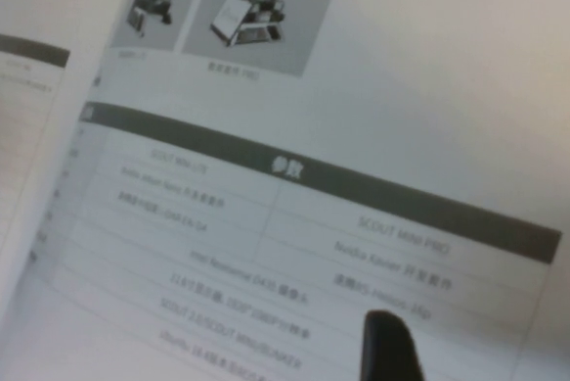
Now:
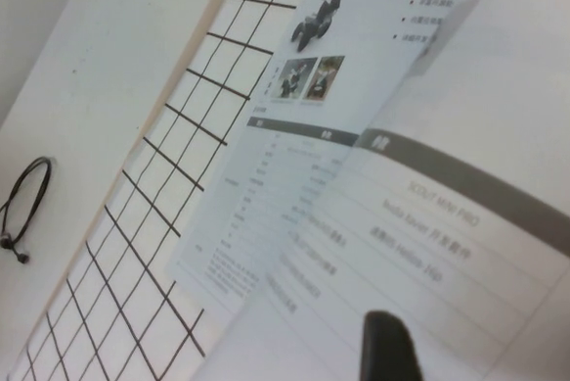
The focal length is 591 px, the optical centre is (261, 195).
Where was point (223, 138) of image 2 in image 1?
out of view
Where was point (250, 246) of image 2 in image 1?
out of view
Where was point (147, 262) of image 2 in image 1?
out of view
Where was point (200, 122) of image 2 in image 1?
out of view
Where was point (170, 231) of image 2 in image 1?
out of view
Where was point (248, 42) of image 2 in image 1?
out of view
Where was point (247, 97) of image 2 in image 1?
out of view
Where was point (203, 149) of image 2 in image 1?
out of view
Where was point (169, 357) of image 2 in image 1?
out of view
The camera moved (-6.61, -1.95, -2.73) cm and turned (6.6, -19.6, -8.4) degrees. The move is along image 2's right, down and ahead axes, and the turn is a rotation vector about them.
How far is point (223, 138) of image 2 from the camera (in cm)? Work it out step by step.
Same point in image 1: out of view, so can't triangulate
Depth by eye ≈ 48.0 cm
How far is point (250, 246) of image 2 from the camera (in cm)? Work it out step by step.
Same point in image 1: out of view, so can't triangulate
Depth by eye ≈ 37.0 cm
